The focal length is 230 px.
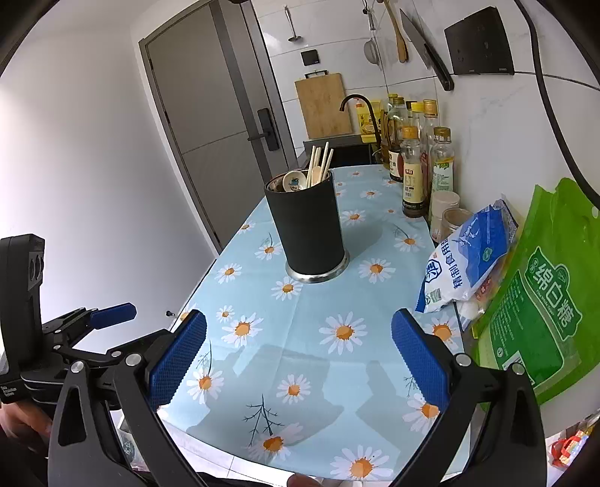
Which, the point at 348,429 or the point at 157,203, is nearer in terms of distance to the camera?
the point at 348,429

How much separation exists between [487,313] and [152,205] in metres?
1.765

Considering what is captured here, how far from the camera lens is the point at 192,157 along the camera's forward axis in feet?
4.885

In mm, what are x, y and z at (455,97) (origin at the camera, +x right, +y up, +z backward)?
(285, 273, -273)

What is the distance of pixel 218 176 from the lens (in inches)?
61.16

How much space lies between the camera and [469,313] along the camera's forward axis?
229 mm

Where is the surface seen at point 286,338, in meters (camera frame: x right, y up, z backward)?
(-0.016, -0.127, -0.307)

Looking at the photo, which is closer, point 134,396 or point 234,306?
point 134,396

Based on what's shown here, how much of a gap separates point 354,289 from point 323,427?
214 millimetres

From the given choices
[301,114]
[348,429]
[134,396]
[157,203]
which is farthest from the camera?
[157,203]

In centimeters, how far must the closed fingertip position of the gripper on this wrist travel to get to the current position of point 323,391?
17.0

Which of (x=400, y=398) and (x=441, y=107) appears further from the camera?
(x=441, y=107)

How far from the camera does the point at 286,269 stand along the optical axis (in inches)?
16.90

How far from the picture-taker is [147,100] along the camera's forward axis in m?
1.175

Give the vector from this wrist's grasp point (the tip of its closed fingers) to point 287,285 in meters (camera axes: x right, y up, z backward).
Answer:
(-0.018, -0.027, -0.269)

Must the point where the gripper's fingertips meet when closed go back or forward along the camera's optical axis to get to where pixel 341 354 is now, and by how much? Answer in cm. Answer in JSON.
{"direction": "forward", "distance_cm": 14.0}

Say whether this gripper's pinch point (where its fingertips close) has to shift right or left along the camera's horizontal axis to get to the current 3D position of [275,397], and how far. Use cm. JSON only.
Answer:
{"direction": "left", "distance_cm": 2.8}

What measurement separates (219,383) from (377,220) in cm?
44.3

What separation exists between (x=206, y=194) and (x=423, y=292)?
1712 millimetres

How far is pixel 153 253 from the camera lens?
1392 mm

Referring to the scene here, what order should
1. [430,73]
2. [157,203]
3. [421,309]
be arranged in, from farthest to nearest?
[157,203] > [430,73] > [421,309]

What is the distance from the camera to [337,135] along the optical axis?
46.28 inches

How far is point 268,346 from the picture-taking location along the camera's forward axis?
0.304m

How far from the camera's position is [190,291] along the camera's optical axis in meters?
1.728

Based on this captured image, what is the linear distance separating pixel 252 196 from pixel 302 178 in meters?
1.287

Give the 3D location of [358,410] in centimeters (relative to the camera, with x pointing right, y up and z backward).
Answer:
(6.7, -17.9, -20.2)

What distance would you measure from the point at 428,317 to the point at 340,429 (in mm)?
188
